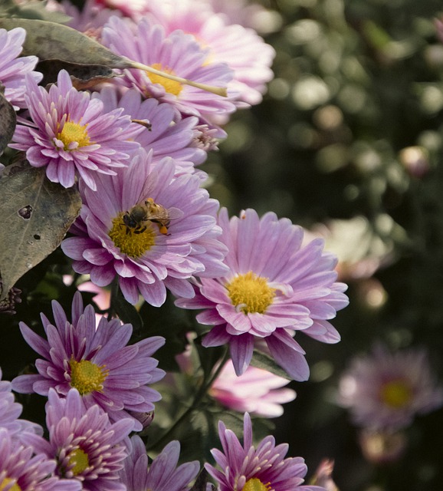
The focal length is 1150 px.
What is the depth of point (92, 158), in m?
0.252
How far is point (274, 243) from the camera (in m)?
0.285
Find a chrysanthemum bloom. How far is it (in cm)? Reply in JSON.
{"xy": [270, 291], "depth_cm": 28.3}
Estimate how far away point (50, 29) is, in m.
0.277
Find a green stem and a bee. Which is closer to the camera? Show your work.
Green stem: at (194, 403), depth ≈ 29.8 cm
Bee: at (149, 215), depth ≈ 26.2 cm
Depths: 26.2 < 29.8
Closer to the camera: bee
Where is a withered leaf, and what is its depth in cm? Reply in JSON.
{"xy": [76, 73], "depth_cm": 27.2}
